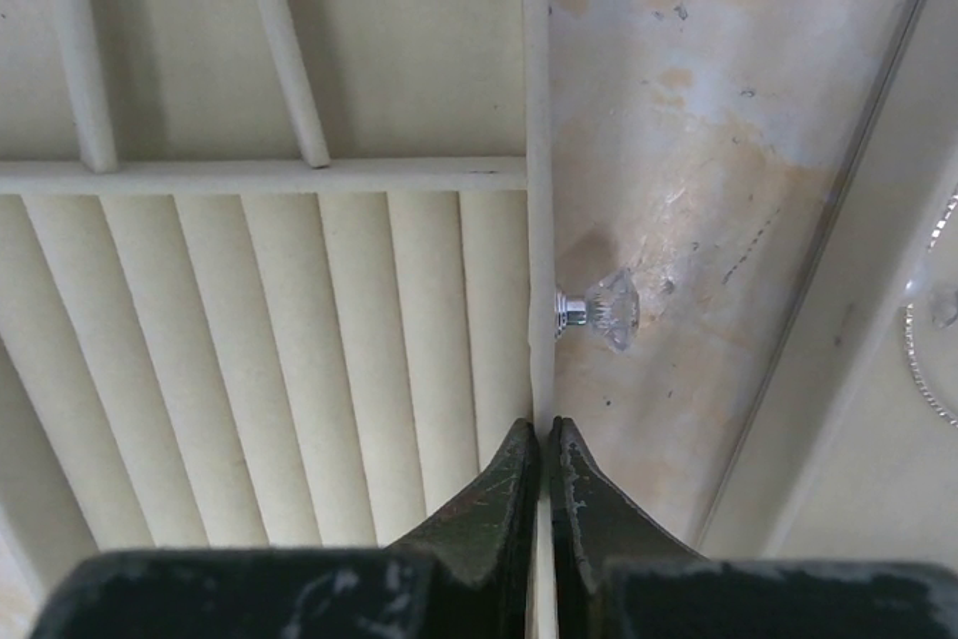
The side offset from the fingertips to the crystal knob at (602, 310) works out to 1.4 centimeters right.
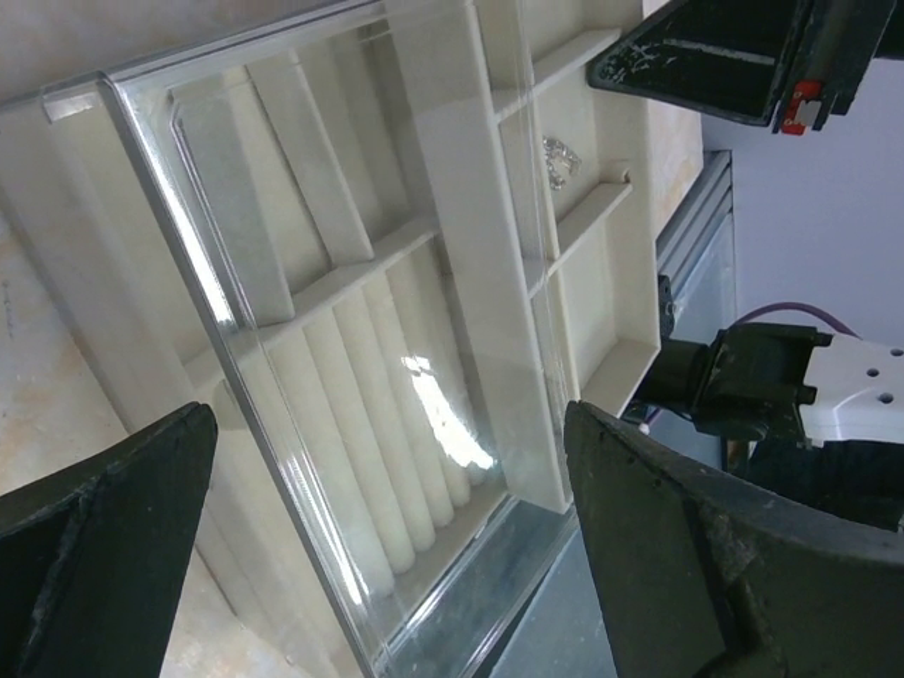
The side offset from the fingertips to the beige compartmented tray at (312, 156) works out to 2.8 centimeters left.
